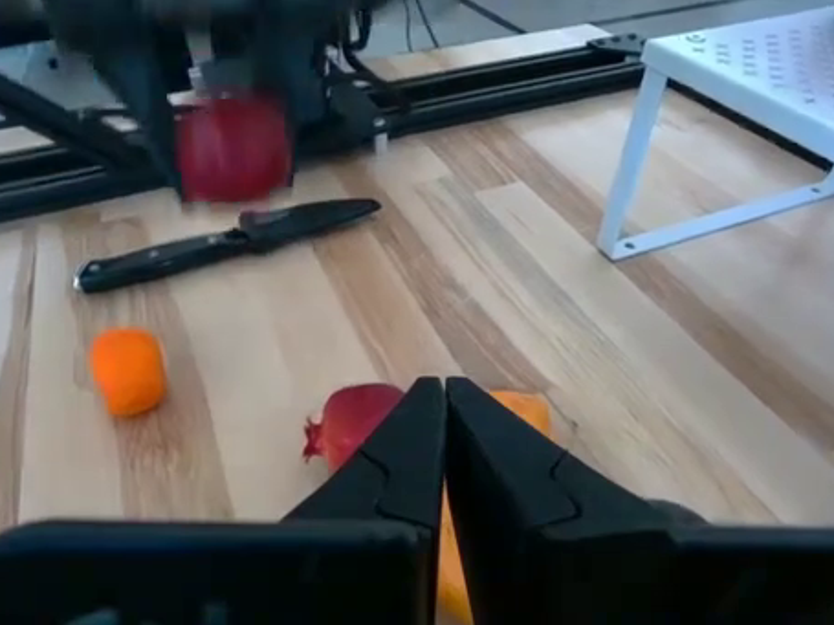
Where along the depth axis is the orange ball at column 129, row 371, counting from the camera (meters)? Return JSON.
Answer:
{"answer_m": 0.286}
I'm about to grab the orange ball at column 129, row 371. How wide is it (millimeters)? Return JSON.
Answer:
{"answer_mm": 33}
